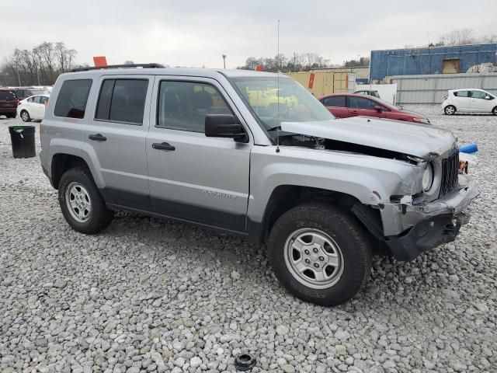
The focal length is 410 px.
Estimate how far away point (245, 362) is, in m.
2.79
